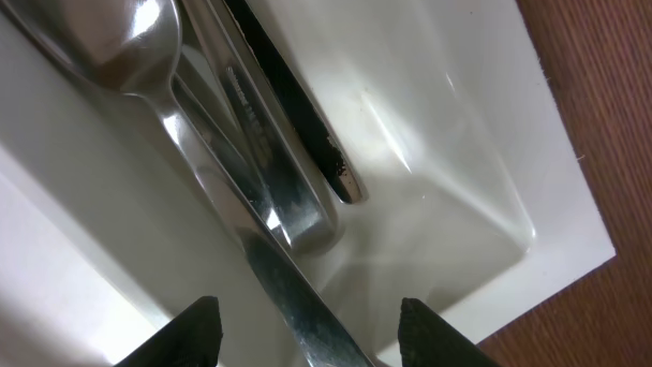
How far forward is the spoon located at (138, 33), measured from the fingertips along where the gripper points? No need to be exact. Approx. 3 cm.
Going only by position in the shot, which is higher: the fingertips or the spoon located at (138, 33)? The spoon located at (138, 33).
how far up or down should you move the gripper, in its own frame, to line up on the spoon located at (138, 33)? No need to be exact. Up: 7 cm.
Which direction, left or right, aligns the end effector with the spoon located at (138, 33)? Left.
